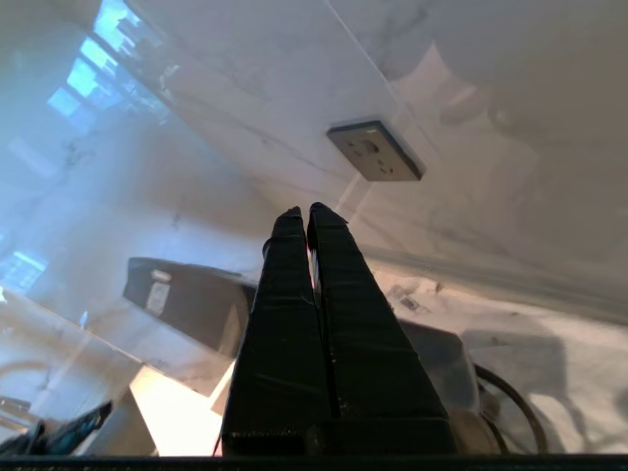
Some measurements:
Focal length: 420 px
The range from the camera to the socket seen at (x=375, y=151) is 458mm.
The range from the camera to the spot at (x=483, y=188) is 410mm.
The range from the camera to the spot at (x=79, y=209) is 708mm.
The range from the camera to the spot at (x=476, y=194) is 423mm.
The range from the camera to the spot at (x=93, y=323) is 737mm.
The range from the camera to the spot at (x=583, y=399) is 455mm.
